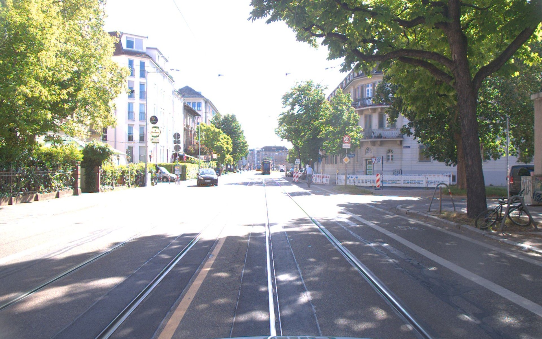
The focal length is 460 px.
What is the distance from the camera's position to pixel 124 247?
29.0 ft

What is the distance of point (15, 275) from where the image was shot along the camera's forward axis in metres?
6.61

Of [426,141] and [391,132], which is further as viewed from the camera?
[391,132]

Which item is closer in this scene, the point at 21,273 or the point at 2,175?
the point at 21,273

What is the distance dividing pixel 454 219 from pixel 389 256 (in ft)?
21.6

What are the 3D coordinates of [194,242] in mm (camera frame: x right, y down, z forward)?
(-1743, 1554, 9786)

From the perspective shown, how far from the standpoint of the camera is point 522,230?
11551 mm

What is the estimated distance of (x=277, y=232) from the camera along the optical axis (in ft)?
36.9

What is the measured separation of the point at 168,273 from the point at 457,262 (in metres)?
4.74

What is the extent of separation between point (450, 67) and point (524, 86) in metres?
13.3

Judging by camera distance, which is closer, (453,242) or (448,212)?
(453,242)

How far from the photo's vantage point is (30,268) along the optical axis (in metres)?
7.02

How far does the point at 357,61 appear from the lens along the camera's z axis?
17.8 metres

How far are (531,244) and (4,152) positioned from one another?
56.6ft

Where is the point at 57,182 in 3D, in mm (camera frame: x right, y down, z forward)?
(-10145, 683, 21207)

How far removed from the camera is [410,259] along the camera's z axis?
798 cm

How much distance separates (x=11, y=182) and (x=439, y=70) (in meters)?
16.0

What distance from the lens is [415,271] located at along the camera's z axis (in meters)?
6.95

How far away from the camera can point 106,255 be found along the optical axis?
26.5ft

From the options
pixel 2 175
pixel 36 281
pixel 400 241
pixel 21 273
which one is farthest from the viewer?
pixel 2 175

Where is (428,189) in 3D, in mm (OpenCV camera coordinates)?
(11820, 1666, 35211)

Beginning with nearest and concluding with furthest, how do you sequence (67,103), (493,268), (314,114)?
(493,268) → (67,103) → (314,114)

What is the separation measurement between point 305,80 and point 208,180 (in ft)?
82.9
